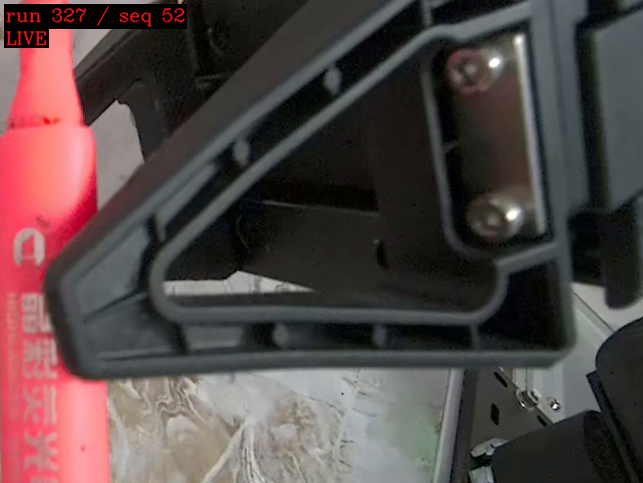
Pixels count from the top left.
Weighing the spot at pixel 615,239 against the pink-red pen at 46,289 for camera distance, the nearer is the pink-red pen at 46,289.
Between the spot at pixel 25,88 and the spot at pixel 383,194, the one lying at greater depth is the spot at pixel 383,194.
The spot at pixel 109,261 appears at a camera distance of 0.082 m.
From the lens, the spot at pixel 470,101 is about 0.115 m away.
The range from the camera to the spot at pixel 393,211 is 0.122 m.
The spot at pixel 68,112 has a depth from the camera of 0.089 m.
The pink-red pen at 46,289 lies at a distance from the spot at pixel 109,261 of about 0.009 m.
